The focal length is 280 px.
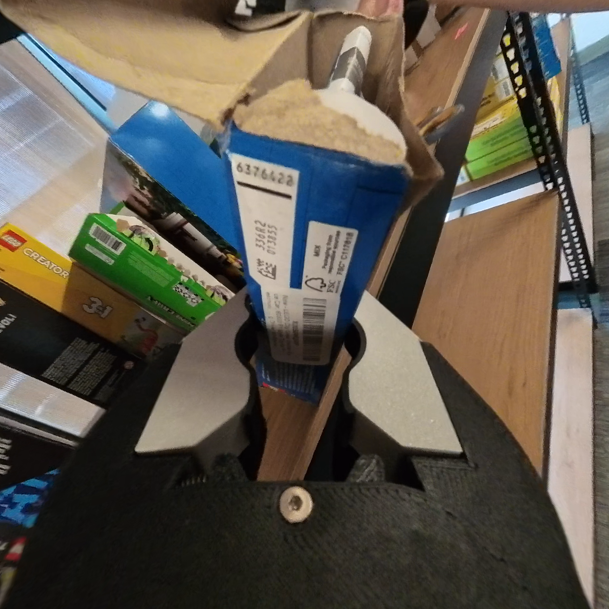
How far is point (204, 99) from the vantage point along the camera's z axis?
0.059 m

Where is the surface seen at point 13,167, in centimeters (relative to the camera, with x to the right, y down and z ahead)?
(-57.6, -26.9, 55.9)

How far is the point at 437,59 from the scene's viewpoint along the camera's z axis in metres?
0.492

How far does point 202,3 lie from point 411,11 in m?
0.172

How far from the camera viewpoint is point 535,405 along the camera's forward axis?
528 mm

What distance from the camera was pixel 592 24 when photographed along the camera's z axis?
2032 millimetres

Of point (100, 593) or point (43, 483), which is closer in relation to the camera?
point (100, 593)

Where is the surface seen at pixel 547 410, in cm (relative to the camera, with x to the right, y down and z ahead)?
(45.6, 20.1, 52.4)

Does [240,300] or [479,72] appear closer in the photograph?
[240,300]

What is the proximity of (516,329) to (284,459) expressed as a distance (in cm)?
68.0

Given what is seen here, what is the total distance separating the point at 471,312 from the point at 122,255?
78.0cm

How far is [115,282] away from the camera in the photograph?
1.097ft

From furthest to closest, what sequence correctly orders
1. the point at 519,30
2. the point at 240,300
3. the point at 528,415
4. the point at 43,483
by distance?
the point at 519,30, the point at 528,415, the point at 43,483, the point at 240,300

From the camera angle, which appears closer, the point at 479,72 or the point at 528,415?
the point at 479,72

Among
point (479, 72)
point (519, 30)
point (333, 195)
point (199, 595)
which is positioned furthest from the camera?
point (519, 30)

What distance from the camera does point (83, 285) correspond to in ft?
1.237

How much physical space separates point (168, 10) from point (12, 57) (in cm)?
80.8

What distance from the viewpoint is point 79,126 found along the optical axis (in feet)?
2.037

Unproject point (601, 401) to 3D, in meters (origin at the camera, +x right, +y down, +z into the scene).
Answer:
(1.018, 0.337, 0.958)

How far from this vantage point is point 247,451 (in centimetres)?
18.6

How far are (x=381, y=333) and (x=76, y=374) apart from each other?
414mm

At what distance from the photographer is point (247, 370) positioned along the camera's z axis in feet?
0.269

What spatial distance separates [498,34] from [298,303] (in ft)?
2.411
